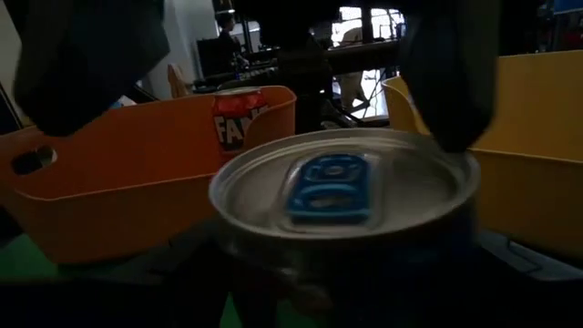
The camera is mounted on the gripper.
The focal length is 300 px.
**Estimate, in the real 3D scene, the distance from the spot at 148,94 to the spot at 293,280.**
46.8 cm

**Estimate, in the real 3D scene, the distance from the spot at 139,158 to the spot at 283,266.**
38.5 cm

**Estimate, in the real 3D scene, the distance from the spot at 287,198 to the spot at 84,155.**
38.0 cm

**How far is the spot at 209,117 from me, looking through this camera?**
39.1 cm

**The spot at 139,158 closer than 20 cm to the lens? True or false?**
False

